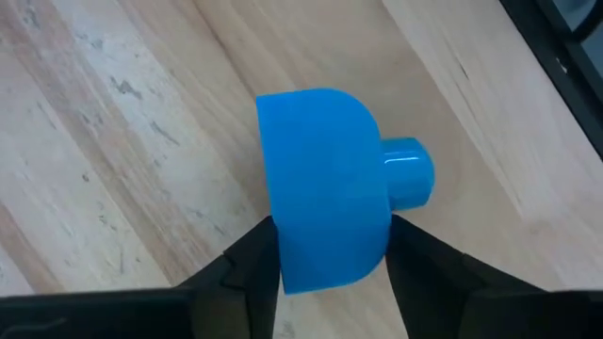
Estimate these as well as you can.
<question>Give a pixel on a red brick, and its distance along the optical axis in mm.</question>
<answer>I don't see any red brick in this image.</answer>
<question>Can you see a blue brick? Answer yes or no.</question>
<answer>Yes</answer>
